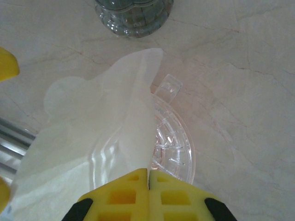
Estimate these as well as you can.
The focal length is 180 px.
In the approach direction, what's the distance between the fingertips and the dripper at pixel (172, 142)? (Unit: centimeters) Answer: Roughly 16.1cm.
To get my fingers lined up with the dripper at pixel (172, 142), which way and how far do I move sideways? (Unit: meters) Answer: 0.040m right.
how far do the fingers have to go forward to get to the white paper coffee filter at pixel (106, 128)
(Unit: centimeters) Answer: Roughly 14.0cm.
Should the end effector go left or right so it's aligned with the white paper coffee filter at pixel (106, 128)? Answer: Left.
